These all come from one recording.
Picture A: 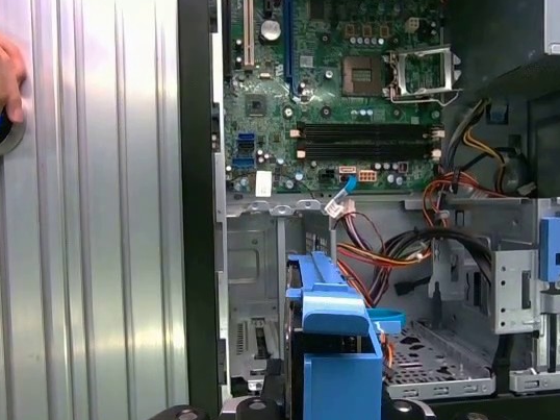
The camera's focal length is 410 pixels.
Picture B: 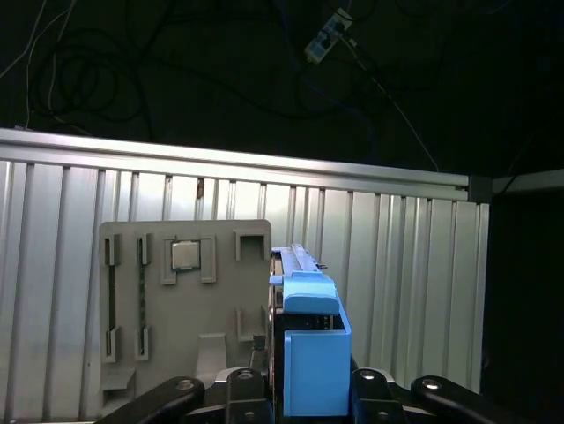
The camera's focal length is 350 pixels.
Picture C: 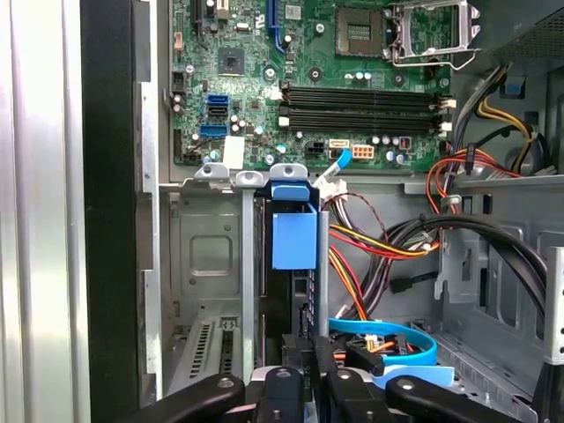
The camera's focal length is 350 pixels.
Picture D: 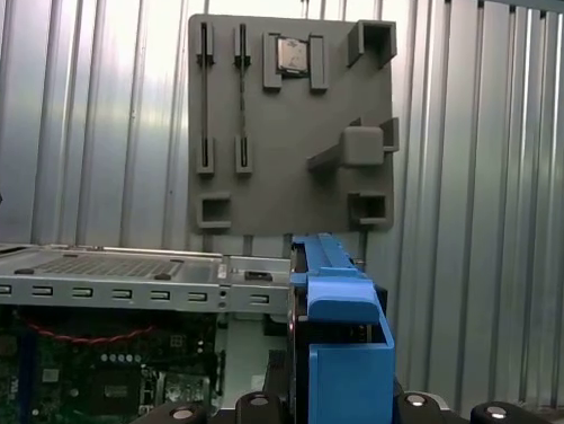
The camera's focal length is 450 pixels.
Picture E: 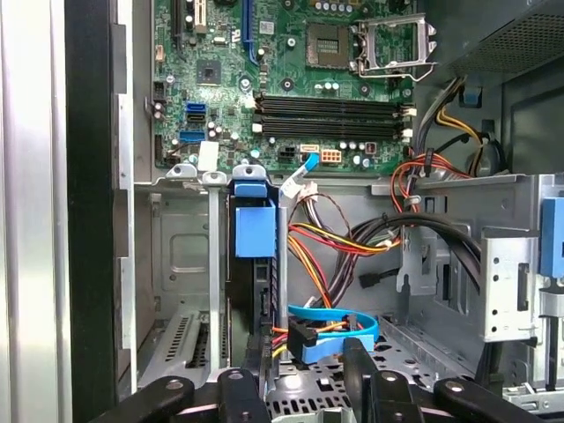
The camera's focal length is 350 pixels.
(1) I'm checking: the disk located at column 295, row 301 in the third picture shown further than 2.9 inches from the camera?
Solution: Yep
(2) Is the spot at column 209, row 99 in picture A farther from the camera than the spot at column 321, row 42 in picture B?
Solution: Nope
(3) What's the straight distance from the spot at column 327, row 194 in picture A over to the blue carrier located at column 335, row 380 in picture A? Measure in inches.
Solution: 13.1
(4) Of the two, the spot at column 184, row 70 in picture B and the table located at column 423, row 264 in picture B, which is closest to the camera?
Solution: table located at column 423, row 264 in picture B
